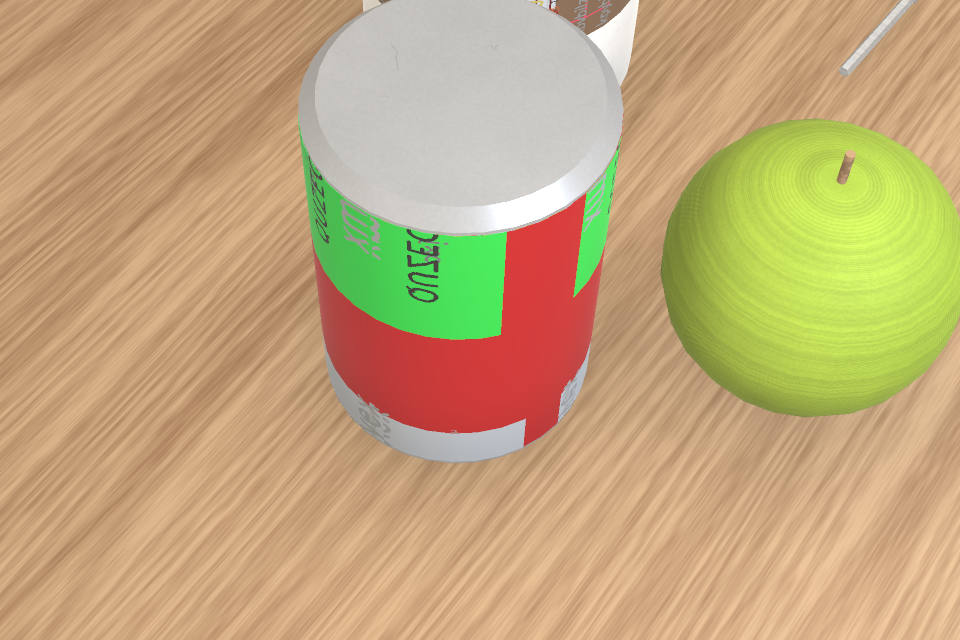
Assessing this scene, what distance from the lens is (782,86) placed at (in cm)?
49.5

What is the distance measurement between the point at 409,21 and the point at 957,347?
0.630 feet

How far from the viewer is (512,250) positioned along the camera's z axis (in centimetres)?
33.4

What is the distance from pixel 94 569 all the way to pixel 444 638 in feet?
0.304

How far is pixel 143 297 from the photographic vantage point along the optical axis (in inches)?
17.46

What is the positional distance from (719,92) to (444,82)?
173 mm

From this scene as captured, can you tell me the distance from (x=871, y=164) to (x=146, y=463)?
20.6 centimetres

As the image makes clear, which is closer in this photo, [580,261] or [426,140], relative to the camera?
[426,140]

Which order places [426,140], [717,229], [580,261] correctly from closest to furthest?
[426,140], [580,261], [717,229]

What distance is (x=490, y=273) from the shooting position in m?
0.339

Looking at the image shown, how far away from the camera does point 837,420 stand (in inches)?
16.74

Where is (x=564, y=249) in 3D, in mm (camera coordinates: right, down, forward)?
(19, -16, 345)

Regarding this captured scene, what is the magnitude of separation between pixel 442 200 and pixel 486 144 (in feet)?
0.061

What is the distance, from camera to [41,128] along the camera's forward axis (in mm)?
479

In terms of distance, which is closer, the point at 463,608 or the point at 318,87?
the point at 318,87

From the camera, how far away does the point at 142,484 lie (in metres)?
0.409

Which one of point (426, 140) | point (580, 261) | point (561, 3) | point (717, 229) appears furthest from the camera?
point (561, 3)

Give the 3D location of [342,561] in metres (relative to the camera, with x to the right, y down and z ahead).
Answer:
(-0.036, 0.063, 0.398)

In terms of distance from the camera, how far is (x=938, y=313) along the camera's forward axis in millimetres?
381

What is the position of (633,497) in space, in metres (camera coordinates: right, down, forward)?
(0.041, 0.048, 0.410)

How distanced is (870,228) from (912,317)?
25 mm

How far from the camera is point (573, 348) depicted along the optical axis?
1.283 feet
